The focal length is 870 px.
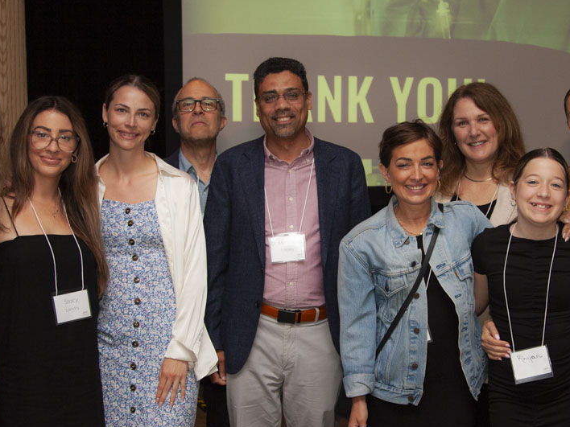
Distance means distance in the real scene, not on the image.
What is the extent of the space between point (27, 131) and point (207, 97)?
1040 mm

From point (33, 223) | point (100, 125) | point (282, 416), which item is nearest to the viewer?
point (33, 223)

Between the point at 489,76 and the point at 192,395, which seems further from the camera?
the point at 489,76

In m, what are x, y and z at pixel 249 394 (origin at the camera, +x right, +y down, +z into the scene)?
(-0.11, 0.59, 2.80)

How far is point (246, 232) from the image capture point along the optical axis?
283 cm

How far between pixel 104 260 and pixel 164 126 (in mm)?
2958

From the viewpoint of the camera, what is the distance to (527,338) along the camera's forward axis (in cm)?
245

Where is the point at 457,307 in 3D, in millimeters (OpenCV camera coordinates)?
(490, 267, 2452)

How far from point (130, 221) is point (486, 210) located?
3.76 ft

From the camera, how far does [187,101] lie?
3422 millimetres

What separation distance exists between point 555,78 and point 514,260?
11.6 ft

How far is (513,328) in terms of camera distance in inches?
97.0

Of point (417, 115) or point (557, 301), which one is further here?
point (417, 115)

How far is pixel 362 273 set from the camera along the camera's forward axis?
99.1 inches

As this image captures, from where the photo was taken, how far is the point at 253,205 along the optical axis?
9.30 ft

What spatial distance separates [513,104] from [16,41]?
3.22m

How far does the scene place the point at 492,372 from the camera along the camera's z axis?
8.29 feet

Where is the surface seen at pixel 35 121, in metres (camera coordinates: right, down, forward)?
(-0.70, -0.26, 2.51)

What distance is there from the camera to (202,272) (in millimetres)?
2645

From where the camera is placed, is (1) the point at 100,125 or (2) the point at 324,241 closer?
(2) the point at 324,241

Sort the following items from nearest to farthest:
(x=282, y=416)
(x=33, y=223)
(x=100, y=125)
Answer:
(x=33, y=223) → (x=282, y=416) → (x=100, y=125)

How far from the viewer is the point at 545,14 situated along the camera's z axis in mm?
5668

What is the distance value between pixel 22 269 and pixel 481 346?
1.32 meters
